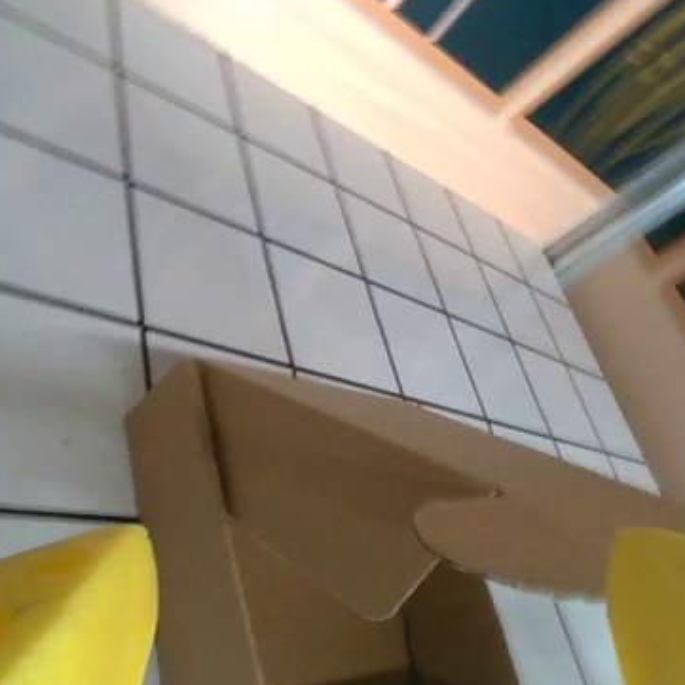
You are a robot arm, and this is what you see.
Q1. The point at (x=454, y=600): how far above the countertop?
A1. 34 millimetres

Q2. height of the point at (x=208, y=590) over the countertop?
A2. 38 millimetres

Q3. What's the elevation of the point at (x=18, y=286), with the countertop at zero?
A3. 0 millimetres

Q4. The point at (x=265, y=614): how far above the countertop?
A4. 0 millimetres

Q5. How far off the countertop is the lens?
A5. 259 millimetres

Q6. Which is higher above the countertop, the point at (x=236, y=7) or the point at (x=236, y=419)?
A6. the point at (x=236, y=419)

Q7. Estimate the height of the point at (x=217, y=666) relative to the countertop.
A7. 37 millimetres

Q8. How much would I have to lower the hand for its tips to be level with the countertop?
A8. 198 millimetres

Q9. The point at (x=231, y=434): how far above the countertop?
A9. 64 millimetres

